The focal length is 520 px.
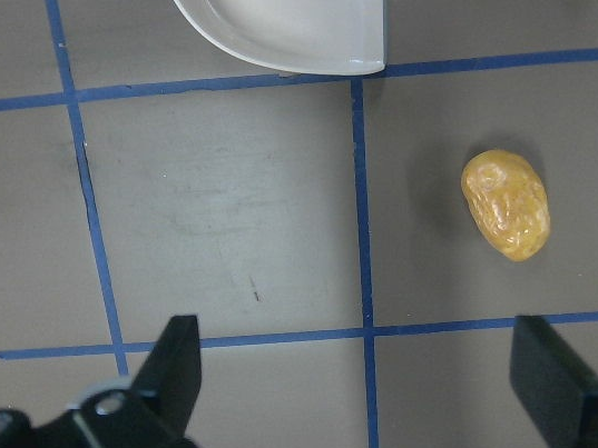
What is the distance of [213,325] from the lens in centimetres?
47.2

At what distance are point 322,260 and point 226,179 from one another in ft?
0.362

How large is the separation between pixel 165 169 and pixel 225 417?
23.9 centimetres

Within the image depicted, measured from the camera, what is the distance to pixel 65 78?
0.427 metres

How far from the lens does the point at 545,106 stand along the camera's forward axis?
0.426 meters

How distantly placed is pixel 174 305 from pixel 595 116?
400 mm

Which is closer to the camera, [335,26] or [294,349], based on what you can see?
[335,26]

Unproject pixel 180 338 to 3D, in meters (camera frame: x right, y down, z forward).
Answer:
(-0.029, 0.028, 0.129)

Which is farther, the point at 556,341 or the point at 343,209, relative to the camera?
the point at 343,209

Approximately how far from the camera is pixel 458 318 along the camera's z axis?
46.7 centimetres

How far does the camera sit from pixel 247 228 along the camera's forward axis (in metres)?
0.453

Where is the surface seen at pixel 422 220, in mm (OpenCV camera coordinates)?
(108, -3, 449)

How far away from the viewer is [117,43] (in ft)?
1.381

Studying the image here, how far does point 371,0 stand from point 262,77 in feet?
0.352

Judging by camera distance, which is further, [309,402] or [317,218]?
[309,402]

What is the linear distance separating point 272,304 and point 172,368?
0.355 m

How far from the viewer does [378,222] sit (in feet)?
1.478

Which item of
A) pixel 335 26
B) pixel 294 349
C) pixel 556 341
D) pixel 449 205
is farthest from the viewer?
pixel 294 349

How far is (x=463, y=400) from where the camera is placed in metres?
0.480

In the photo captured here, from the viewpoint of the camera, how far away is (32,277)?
46.0 centimetres

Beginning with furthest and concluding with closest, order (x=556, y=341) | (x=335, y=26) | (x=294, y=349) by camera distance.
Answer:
(x=294, y=349) > (x=335, y=26) > (x=556, y=341)

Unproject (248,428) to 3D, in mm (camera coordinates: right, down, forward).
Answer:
(-47, 194, 494)

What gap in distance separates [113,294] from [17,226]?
0.099m
